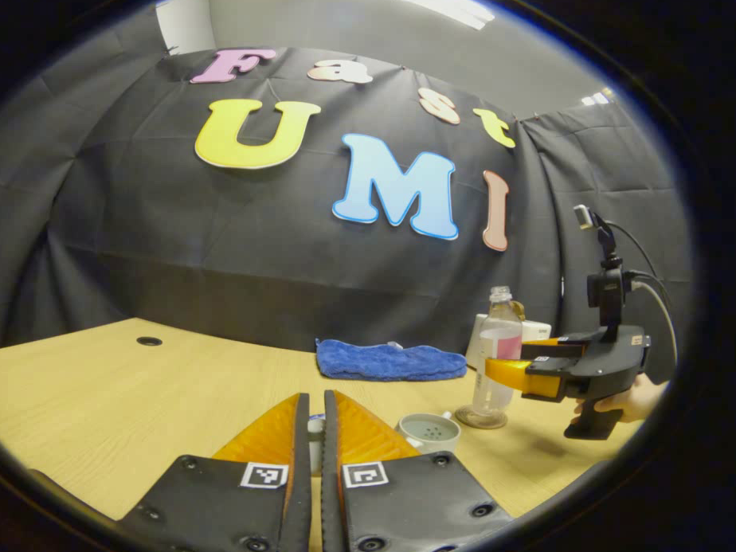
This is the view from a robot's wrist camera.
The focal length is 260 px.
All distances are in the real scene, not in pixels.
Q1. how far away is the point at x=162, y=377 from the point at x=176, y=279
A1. 35.8 cm

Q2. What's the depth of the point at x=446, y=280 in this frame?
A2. 74.7 cm

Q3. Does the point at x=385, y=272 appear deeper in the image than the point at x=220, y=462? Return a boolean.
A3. true

